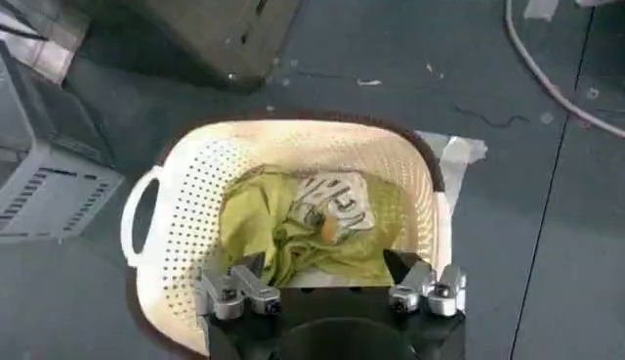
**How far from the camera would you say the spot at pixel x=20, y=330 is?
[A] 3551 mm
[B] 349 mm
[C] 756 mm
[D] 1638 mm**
C

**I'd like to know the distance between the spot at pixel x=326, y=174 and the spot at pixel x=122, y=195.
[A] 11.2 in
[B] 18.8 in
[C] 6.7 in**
B

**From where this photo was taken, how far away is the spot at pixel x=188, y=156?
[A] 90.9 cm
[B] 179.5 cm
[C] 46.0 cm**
C

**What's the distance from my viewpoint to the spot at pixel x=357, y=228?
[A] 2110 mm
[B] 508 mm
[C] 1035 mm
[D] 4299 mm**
B

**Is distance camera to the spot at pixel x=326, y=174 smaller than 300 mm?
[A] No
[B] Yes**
A

